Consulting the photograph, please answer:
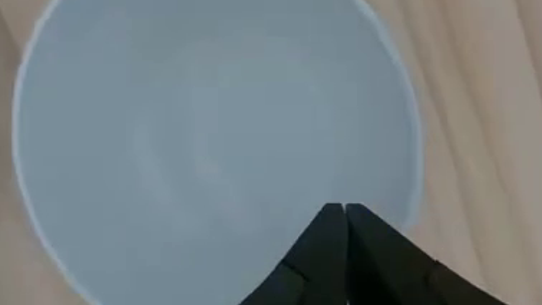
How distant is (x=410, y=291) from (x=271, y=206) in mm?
184

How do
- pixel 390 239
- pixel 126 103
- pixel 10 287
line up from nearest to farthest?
pixel 390 239, pixel 126 103, pixel 10 287

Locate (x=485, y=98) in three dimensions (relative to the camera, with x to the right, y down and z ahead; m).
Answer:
(0.114, -0.029, 0.238)

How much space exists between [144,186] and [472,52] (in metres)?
0.179

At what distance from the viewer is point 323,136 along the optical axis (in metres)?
0.236

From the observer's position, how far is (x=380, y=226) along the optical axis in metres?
0.089

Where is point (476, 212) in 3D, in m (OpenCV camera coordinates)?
(0.115, 0.034, 0.251)

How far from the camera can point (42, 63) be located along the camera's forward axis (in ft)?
0.613

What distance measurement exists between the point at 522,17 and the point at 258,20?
136 mm

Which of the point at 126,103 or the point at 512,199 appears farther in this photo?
the point at 512,199

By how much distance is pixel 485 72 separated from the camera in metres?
0.235

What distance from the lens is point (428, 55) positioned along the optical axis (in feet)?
0.771

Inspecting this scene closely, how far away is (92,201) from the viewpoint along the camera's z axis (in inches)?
8.15

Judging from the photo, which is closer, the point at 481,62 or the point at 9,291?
the point at 481,62

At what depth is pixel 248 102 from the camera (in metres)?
0.239

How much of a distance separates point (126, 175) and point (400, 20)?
0.155m

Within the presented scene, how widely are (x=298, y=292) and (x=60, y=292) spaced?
0.254 m

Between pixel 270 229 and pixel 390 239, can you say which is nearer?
pixel 390 239

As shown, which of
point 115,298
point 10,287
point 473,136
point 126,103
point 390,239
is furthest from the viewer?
point 10,287

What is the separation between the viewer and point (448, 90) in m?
0.238

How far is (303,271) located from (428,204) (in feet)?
0.650

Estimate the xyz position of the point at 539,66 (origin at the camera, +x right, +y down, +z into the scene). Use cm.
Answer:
(14.2, -4.5, 23.3)

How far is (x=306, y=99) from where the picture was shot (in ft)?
0.772
